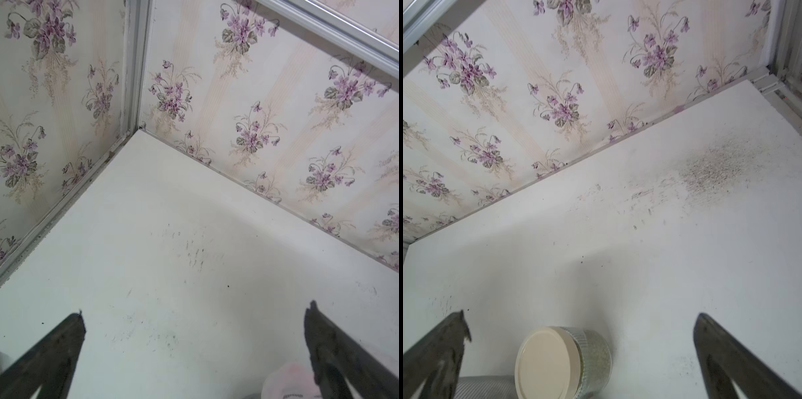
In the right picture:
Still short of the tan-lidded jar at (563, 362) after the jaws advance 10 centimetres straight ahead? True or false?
False
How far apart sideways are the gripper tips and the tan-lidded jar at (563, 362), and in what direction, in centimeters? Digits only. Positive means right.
-1.7
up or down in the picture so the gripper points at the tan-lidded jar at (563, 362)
down
